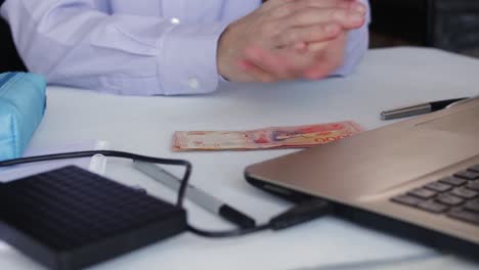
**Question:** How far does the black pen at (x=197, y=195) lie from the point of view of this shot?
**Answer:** 83.2 cm

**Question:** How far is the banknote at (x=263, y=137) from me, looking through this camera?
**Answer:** 96.6 cm

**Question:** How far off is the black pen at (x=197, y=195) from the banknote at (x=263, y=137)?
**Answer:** 14.8 cm

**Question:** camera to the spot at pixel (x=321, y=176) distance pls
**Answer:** 81.7 cm

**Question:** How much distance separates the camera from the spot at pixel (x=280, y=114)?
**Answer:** 105.5 cm

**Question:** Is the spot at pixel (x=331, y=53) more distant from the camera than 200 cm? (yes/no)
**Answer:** no

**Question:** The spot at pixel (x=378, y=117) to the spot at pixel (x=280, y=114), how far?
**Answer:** 8.7 cm

